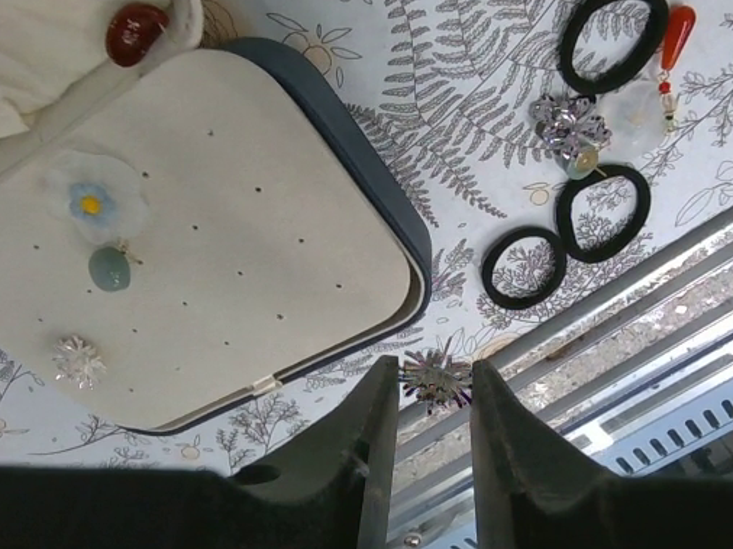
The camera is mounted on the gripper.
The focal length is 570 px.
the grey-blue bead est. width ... 1.4cm
